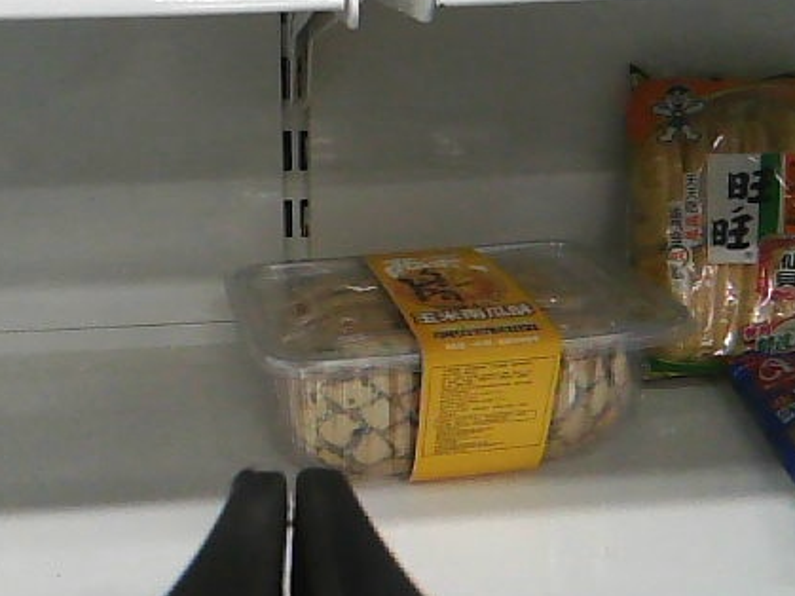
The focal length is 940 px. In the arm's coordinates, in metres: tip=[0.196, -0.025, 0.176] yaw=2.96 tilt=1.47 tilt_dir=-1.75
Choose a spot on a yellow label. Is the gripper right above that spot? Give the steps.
Yellow label: at (488, 344)
Where the gripper would land: below the image
Error right in the image ≈ 0.101 m
Error up in the image ≈ 0.321 m
Image right, in the arm's axes = (cos(yaw), sin(yaw)) = (cos(2.96), sin(2.96)) = (-0.984, 0.181)
Image up, in the arm's axes = (-sin(yaw), cos(yaw)) = (-0.181, -0.984)
Move = error right × image right + error up × image up = 0.101 × (-0.984, 0.181) + 0.321 × (-0.181, -0.984) = (-0.157, -0.298) m
Goal = tip + move = (0.196, -0.025) + (-0.157, -0.298) = (0.039, -0.323) m
Distance to move = √((-0.157)² + (-0.298)²) = 0.337 m
Lined up (within 0.02 m)? 0.337 ≥ 0.02, so no
